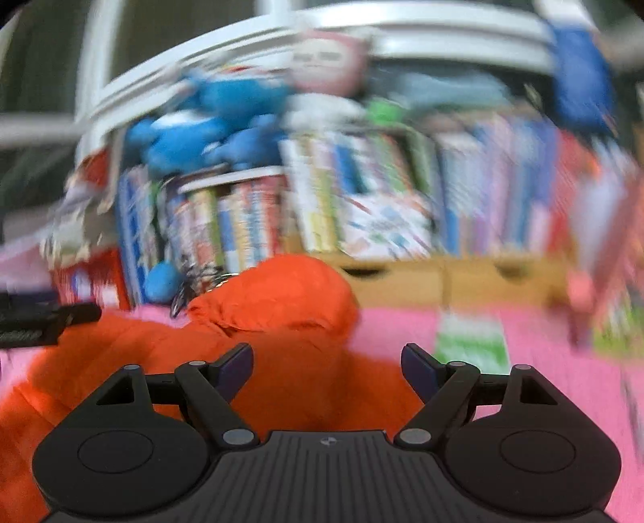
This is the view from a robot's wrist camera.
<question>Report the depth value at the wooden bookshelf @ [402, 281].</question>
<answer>43.9 cm.</answer>
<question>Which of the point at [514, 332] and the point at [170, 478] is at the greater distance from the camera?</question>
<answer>The point at [514, 332].</answer>
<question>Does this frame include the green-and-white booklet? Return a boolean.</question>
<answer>True</answer>
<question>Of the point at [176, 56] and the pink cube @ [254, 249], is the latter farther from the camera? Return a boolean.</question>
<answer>No pink cube in this image.</answer>
